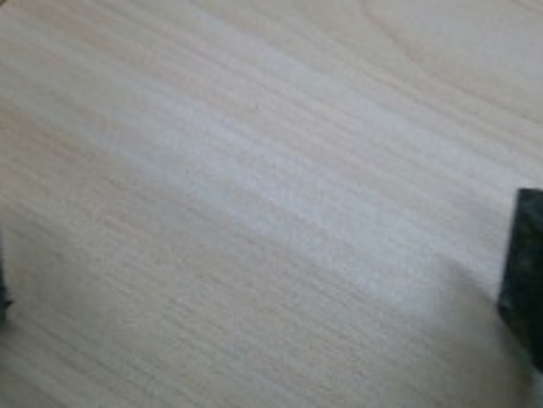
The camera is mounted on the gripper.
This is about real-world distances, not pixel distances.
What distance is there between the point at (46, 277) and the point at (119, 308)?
It's about 0.014 m.
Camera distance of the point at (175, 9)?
That's 0.129 m.
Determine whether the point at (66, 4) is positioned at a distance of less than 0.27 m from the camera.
Yes.
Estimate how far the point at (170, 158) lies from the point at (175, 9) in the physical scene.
I get 0.037 m.
